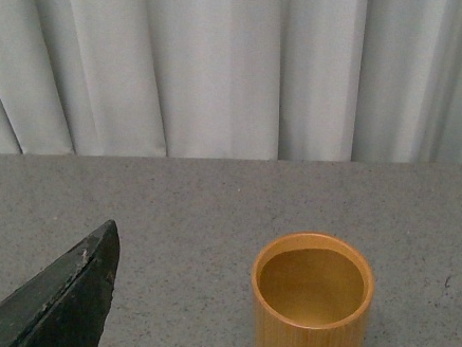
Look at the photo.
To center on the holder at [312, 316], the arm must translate right.
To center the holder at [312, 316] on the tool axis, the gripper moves 4.3 cm right and 22.7 cm down.
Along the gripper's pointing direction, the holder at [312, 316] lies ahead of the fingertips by 14.6 cm.
